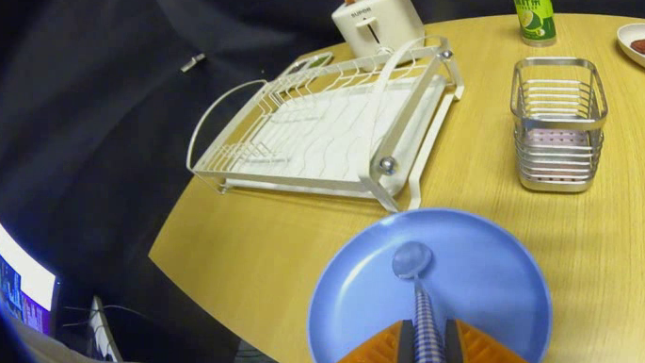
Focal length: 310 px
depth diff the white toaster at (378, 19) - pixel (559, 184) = 25.2 centimeters.
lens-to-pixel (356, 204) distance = 34.8 centimeters.
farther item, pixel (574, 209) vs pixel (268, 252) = Pixel (268, 252).
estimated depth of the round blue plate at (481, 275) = 20.2 centimeters.
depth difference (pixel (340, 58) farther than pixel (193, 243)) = 18.9 centimeters.
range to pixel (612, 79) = 24.4 centimeters.
